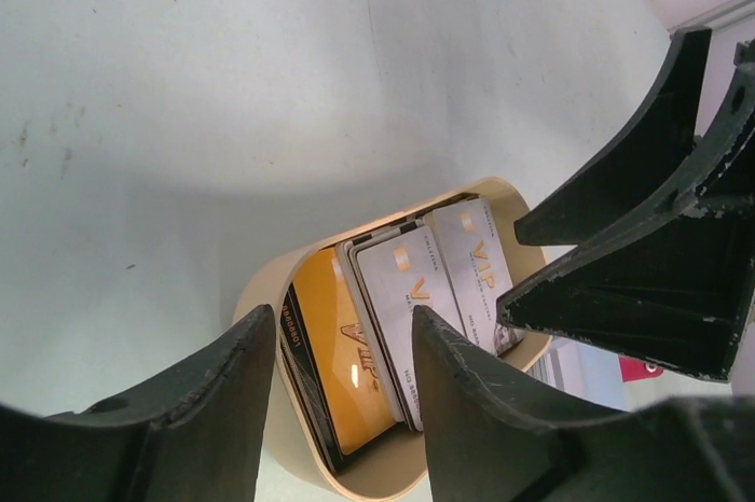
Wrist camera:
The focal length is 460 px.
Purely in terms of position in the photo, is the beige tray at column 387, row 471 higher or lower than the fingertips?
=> lower
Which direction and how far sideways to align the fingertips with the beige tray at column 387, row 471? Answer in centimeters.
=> right by 1.7
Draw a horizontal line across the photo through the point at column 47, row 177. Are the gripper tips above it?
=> no
